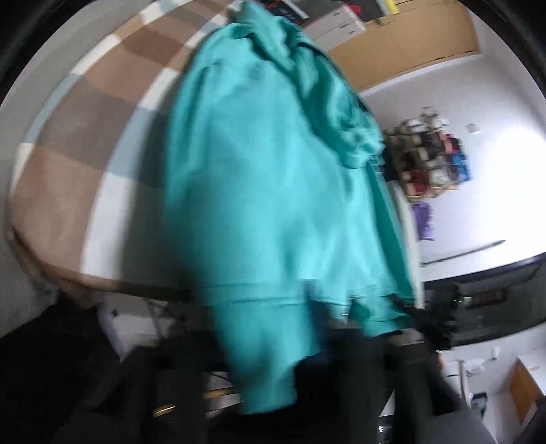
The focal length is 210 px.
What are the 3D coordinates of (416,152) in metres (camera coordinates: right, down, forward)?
(0.944, -0.530, 1.090)

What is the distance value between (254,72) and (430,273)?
5.344ft

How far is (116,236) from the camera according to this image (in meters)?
0.08

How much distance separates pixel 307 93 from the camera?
226 millimetres

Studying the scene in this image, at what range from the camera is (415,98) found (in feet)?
4.30

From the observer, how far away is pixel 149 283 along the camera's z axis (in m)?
0.09

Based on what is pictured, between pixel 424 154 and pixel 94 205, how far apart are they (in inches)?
58.68

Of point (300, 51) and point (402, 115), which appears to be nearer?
point (300, 51)

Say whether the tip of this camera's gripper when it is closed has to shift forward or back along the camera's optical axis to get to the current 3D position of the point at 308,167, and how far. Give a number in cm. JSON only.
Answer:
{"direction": "forward", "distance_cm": 7.1}

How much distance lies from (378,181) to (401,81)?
6.806 ft

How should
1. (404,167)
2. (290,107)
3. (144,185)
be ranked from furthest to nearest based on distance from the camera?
(404,167), (290,107), (144,185)

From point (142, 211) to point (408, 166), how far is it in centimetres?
150.1

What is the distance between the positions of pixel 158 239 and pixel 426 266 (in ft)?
5.43

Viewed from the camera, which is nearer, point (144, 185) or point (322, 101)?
point (144, 185)

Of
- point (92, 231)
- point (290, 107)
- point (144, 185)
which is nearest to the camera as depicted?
point (92, 231)

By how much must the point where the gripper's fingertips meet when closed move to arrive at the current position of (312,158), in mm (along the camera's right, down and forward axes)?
(41, -113, 83)

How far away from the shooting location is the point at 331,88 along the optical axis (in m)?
0.22

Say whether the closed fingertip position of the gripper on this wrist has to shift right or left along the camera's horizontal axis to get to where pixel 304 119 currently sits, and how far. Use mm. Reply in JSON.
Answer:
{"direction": "right", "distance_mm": 37}

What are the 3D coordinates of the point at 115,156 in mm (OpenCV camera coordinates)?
(-84, -41, 84)

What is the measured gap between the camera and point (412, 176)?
1.13 meters

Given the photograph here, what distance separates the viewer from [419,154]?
3.453ft

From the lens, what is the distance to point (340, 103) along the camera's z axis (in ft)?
0.80

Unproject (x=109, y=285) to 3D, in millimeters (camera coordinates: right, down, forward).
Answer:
(-78, 25, 76)

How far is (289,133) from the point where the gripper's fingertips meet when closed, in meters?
0.14

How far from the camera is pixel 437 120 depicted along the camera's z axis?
95.8cm

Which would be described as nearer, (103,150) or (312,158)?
(103,150)
